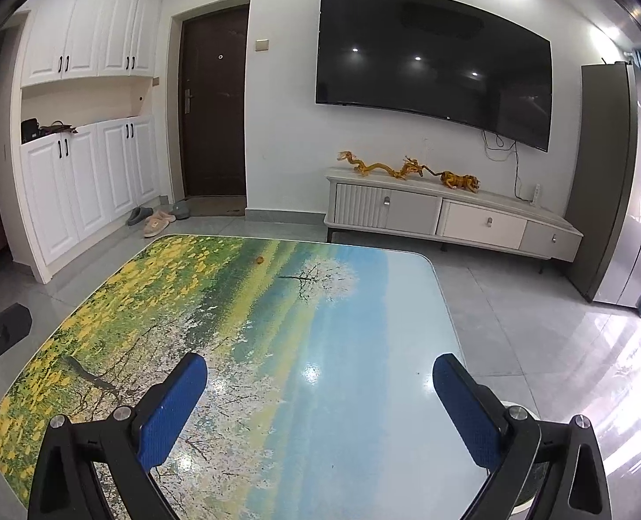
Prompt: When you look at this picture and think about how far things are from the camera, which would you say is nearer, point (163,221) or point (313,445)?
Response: point (313,445)

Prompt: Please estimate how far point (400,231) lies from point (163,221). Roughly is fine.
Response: ~6 ft

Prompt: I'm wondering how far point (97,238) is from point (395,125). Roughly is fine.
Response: ~8 ft

